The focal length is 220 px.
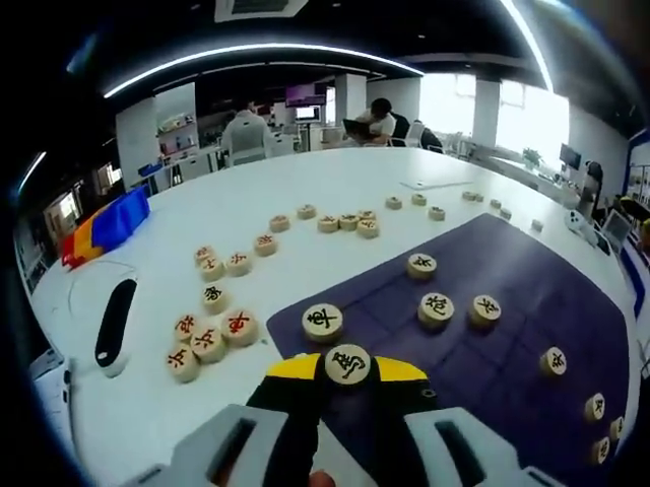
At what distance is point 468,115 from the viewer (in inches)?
130.95

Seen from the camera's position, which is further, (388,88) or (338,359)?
(388,88)

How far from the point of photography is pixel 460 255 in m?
0.214

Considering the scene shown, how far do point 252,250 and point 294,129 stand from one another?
198.12 inches

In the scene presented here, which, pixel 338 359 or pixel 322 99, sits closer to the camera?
pixel 338 359

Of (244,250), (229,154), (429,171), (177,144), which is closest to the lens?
(244,250)

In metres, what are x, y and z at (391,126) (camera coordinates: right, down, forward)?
(0.557, -1.480, 1.968)

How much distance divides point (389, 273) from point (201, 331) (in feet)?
0.539

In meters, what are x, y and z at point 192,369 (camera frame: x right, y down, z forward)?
(-0.100, 0.074, 0.105)

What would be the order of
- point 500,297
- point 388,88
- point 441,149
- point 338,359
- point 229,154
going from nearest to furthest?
point 338,359, point 500,297, point 229,154, point 441,149, point 388,88

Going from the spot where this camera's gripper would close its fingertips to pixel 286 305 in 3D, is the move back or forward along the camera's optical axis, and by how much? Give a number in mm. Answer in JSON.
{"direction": "forward", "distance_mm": 38}

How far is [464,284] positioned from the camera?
176 mm

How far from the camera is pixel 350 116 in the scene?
5205 millimetres

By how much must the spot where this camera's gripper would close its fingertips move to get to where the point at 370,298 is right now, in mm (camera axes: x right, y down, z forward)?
(26, -21, 43)

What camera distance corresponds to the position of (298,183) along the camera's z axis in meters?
0.425

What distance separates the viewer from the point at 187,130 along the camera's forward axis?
2.207 m

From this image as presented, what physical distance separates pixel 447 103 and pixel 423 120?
852 millimetres

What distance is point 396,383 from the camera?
0.257 feet

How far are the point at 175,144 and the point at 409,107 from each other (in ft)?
17.750

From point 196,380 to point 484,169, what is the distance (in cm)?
110.1

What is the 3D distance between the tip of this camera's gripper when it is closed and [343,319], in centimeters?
2.9

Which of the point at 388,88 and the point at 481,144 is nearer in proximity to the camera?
the point at 481,144

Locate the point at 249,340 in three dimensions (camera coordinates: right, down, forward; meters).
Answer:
(-0.063, 0.055, 0.132)

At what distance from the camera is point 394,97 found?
15.010 ft

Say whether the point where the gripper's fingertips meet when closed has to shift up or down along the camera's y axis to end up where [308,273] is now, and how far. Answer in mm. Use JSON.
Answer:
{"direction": "up", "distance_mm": 39}

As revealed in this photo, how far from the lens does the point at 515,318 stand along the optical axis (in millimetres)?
138

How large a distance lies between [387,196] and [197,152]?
343.7 centimetres
